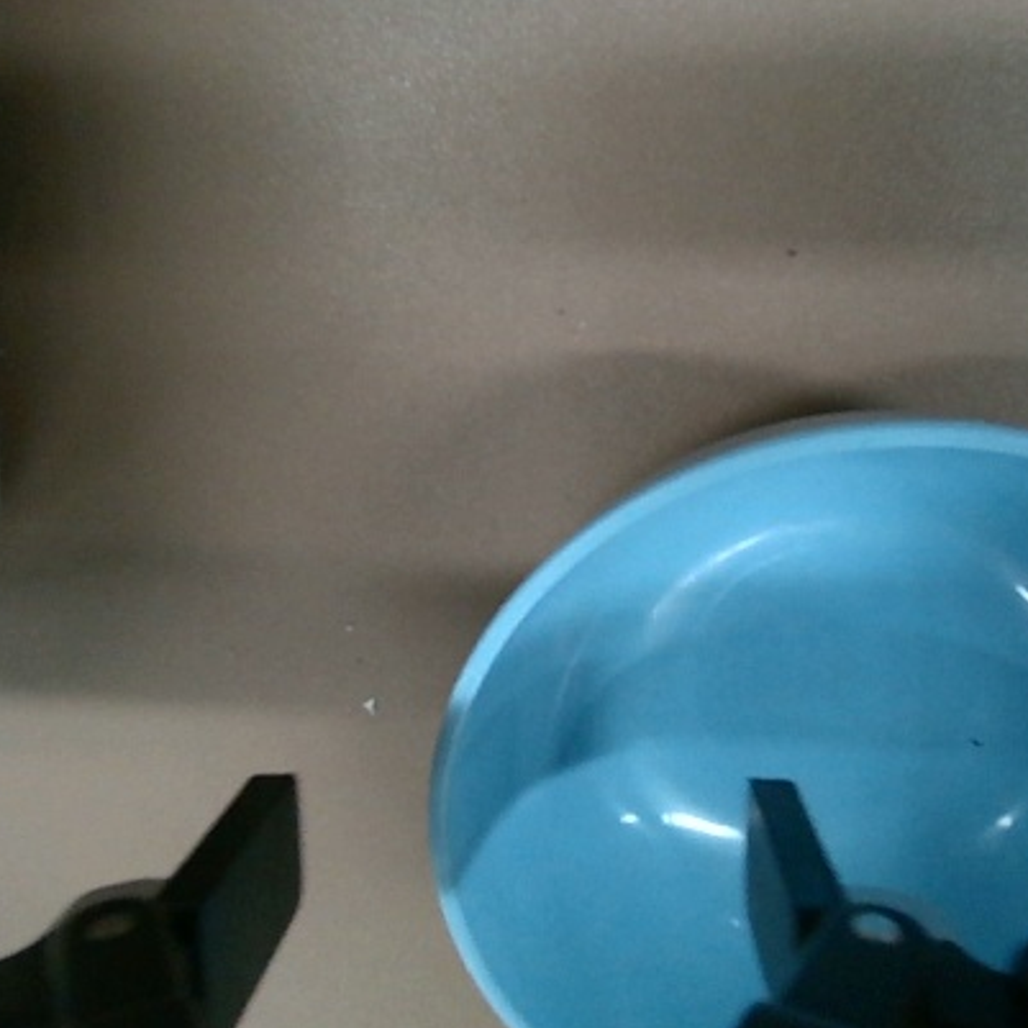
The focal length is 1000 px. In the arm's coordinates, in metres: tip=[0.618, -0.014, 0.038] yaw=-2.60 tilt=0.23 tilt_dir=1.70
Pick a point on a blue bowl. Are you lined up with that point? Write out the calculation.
Blue bowl: pixel (957, 701)
Going straight down, the gripper lands at: (520, 855)
Gap right in the picture ≈ 0.078 m
Gap up in the picture ≈ 0.013 m
Picture right, in the arm's axes = (cos(yaw), sin(yaw)) = (cos(-2.60), sin(-2.60)) = (-0.857, -0.516)
Picture up, in the arm's axes = (-sin(yaw), cos(yaw)) = (0.516, -0.857)
Move = gap right × picture right + gap up × picture up = 0.078 × (-0.857, -0.516) + 0.013 × (0.516, -0.857) = (-0.060, -0.051) m
Goal = tip + move = (0.618, -0.014) + (-0.060, -0.051) = (0.558, -0.065) m
Length of the move = √((-0.060)² + (-0.051)²) = 0.079 m
Lined up (within 0.02 m)? 0.079 ≥ 0.02, so no
